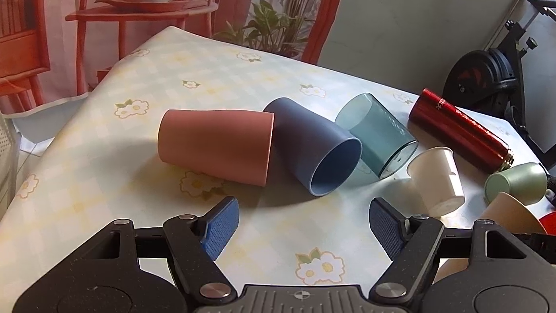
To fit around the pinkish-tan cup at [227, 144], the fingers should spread 6.0 cm.
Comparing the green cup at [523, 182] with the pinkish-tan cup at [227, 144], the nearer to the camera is the pinkish-tan cup.
